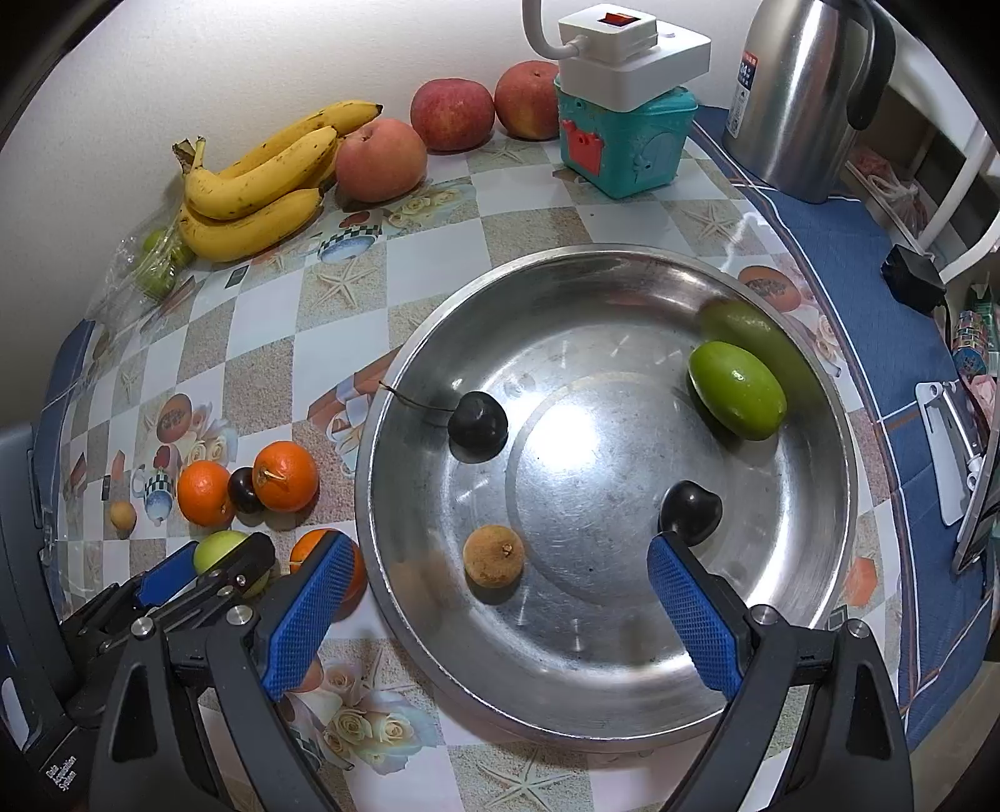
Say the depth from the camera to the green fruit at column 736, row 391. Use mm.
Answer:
152 mm.
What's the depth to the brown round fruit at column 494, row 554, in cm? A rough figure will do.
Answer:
15 cm.
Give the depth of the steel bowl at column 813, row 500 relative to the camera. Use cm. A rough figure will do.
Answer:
14 cm.
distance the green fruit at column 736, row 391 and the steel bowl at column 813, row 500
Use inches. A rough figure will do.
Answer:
3 in.
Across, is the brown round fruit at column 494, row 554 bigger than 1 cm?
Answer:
Yes.
